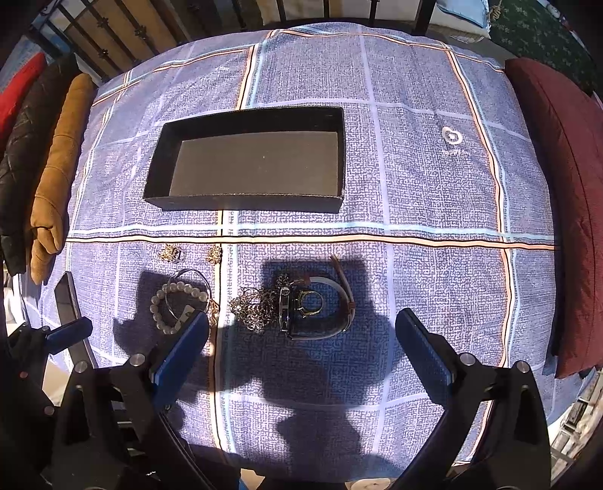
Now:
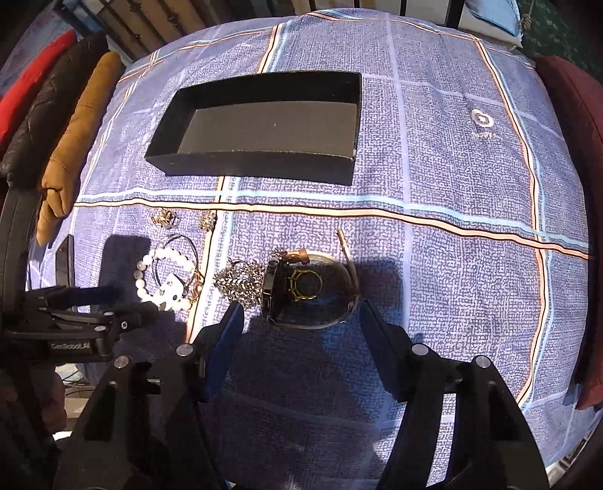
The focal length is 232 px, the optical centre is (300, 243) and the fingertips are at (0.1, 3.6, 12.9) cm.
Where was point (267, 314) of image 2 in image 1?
[284, 331]
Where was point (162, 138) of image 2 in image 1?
[156, 177]
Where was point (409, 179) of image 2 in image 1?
[388, 203]
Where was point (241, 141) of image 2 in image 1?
[235, 178]
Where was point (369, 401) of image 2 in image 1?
[372, 387]
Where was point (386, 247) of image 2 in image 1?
[372, 266]
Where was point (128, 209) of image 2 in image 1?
[130, 246]
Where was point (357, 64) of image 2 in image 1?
[334, 88]
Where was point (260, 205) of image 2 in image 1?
[261, 237]
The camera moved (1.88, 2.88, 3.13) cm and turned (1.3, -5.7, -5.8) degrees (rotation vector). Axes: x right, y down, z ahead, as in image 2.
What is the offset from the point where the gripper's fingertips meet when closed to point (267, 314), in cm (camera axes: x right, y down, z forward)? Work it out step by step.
Match in image 1: (284, 331)
Lens distortion: small
Corrected for the turn = (284, 331) rotated by (-1.3, 5.7, 5.8) degrees = (298, 336)
Disparity in x = 298 − 267 = 31 px
Pixels from centre = 298 − 300 = -2 px
Depth = (focal length × move right − pixels from centre × move ahead) ÷ disparity = (232 × 1.88 − (-2) × 3.13) ÷ 31 = (436.16 − (-6.26)) ÷ 31 = 442.42 ÷ 31 = 14.3 cm
Right of the camera ≈ -2.1 cm
Down from the camera ≈ 4.6 cm
From the fingertips = (right, down, depth) − fingertips = (-2.1, 4.6, 14.3) − (0.1, 3.6, 12.9) = (-2.2, 1.0, 1.4) cm
Between the fingers? maybe
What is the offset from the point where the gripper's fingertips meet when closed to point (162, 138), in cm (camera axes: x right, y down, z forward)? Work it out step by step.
Match in image 1: (156, 177)
Lens distortion: too large to triangulate
Depth ≈ 19.7 cm
Right of the camera ≈ -14.8 cm
Down from the camera ≈ -11.3 cm
From the fingertips = (right, down, depth) − fingertips = (-14.8, -11.3, 19.7) − (0.1, 3.6, 12.9) = (-14.9, -14.9, 6.8) cm
Between the fingers? no
